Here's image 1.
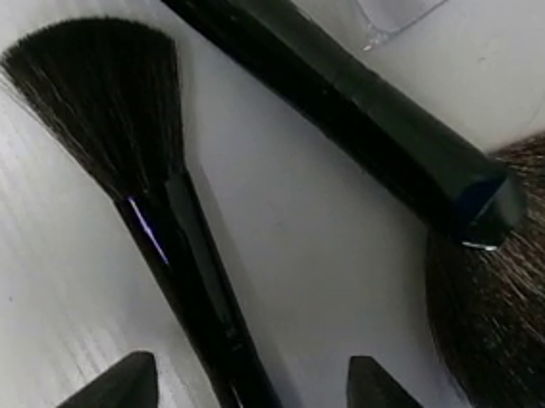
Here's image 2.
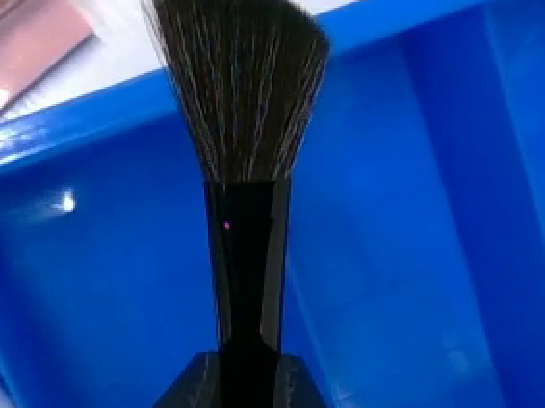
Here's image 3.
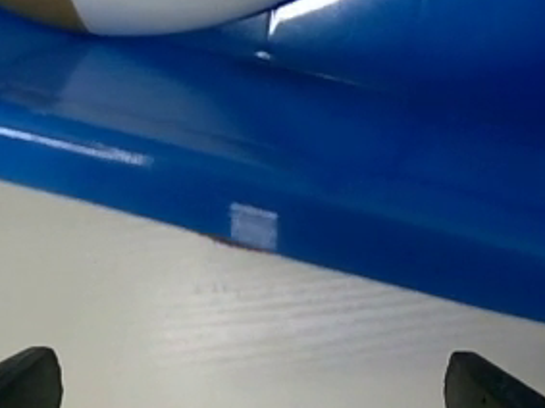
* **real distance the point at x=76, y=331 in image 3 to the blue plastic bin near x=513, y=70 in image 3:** 148 millimeters.
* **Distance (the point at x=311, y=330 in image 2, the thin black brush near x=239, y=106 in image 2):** 167 millimeters.
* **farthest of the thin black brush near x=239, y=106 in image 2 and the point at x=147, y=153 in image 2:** The point at x=147, y=153 in image 2.
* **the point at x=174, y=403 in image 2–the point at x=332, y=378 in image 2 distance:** 180 millimeters.
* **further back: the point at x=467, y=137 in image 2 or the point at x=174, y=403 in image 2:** The point at x=467, y=137 in image 2.
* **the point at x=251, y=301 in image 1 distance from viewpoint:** 154 millimeters.
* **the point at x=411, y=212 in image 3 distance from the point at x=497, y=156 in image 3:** 48 millimeters.
